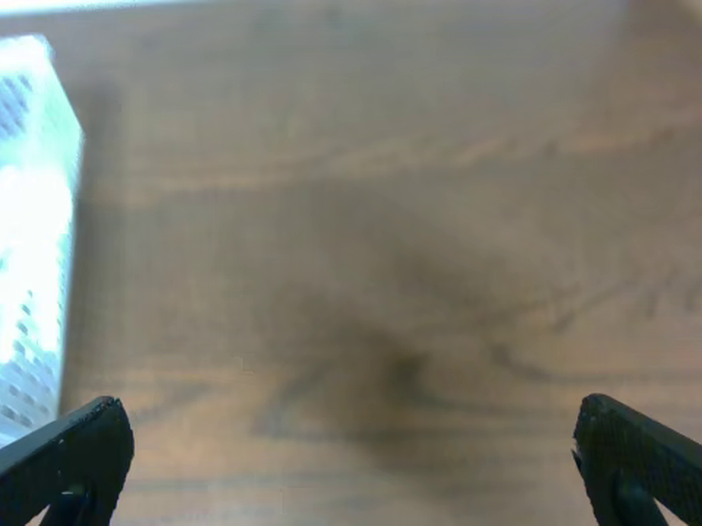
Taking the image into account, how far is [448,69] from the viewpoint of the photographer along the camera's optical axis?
0.528 meters

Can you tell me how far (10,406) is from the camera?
26.0 centimetres

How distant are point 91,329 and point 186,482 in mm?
140

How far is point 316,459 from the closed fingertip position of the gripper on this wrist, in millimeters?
234

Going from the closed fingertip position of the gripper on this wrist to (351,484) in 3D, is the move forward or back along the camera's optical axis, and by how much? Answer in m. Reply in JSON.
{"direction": "forward", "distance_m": 0.206}

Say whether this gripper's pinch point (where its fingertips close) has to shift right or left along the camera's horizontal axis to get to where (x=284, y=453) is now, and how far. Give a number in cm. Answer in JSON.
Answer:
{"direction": "left", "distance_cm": 4.2}

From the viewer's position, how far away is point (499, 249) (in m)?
0.399

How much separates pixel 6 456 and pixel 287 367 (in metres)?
0.279

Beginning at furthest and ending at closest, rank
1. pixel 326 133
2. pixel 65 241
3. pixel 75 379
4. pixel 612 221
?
pixel 326 133, pixel 612 221, pixel 65 241, pixel 75 379

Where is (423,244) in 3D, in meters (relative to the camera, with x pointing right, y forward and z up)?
(0.061, 0.401, 0.015)

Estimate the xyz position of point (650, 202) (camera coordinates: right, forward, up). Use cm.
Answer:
(26.9, 42.8, 5.5)

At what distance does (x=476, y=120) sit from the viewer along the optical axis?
483 millimetres

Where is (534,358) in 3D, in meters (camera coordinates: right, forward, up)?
(0.134, 0.348, -0.070)

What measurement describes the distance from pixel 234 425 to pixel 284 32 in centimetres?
45.4

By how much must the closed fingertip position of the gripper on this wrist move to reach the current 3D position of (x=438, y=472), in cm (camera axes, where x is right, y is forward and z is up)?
(5.8, 21.0, -10.0)

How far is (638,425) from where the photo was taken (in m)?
0.077

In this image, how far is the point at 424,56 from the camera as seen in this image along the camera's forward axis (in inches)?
21.21

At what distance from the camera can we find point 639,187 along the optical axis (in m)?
0.438

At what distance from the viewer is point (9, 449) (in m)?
0.069

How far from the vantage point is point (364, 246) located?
0.399 meters

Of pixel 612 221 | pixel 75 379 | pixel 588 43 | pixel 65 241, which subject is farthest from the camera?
pixel 588 43

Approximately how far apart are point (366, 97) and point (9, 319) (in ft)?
1.237

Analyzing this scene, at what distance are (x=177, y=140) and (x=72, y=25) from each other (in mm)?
263

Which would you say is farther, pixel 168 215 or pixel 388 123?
pixel 388 123

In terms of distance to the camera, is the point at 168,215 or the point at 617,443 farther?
the point at 168,215

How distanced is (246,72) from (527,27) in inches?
13.43

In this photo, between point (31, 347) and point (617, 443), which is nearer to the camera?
point (617, 443)
